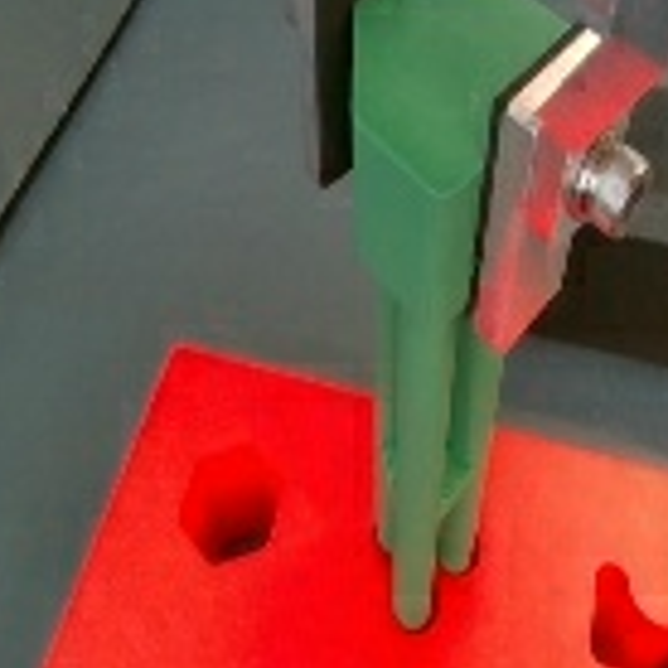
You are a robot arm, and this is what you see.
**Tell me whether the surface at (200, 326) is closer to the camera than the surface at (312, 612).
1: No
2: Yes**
1

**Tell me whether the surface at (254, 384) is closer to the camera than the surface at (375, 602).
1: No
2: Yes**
1

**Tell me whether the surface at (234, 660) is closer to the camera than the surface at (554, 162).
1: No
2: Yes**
1

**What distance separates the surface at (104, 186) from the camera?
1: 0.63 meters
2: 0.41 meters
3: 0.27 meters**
2

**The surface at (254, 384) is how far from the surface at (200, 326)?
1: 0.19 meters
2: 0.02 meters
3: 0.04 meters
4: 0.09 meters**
4

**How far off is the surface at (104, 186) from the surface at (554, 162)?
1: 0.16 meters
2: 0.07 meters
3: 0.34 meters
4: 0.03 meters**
3

